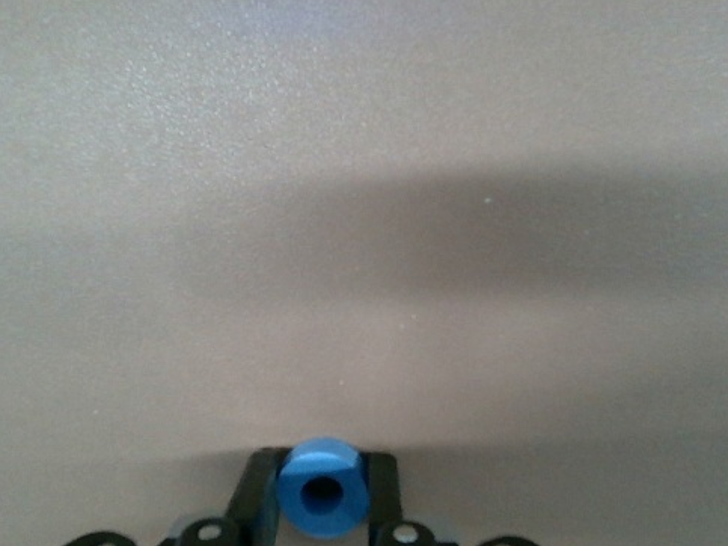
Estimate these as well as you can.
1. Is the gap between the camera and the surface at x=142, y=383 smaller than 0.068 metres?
No.
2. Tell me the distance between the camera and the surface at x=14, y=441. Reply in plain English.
Estimated at 0.166 metres.
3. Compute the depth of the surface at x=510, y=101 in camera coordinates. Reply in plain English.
It's about 0.139 metres away.
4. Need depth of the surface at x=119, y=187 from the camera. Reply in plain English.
I'd estimate 0.150 metres.
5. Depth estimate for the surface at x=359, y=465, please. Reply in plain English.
About 0.153 metres from the camera.
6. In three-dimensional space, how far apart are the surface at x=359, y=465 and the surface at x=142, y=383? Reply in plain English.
About 0.063 metres apart.
